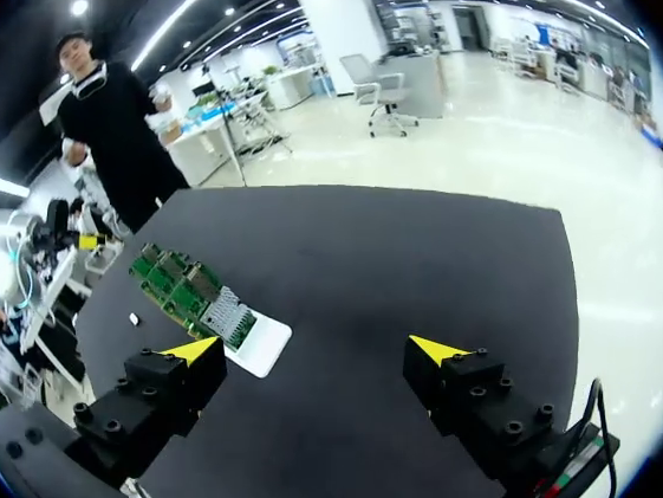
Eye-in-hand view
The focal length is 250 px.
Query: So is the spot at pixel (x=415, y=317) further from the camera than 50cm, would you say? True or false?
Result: False.
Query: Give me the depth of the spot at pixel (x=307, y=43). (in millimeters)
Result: About 3440mm.
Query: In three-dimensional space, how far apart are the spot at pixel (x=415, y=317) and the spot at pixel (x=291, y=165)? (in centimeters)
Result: About 245.0cm.
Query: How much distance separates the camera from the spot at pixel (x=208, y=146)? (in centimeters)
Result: About 297.2cm.
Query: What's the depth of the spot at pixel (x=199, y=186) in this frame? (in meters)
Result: About 2.907m.
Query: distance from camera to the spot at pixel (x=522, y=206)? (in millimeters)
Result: About 326mm.
